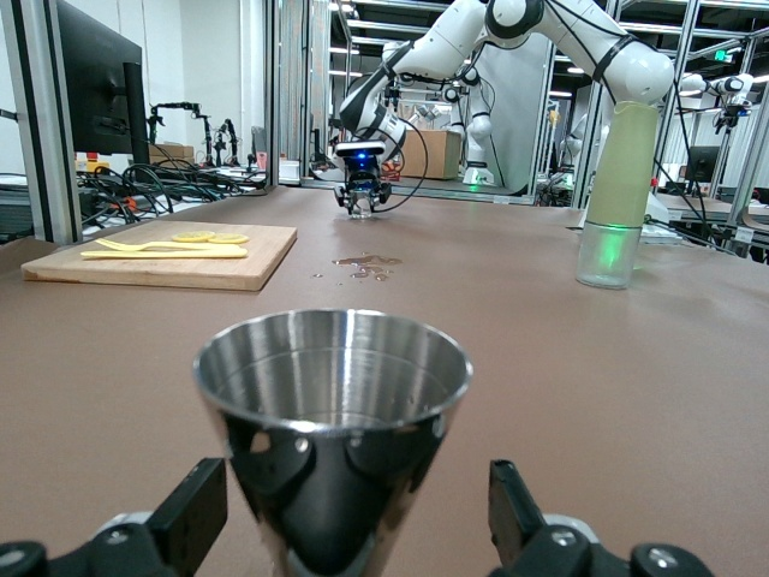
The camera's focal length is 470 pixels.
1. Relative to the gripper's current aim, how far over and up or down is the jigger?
That's 0.1 cm to the left and 4.6 cm up.
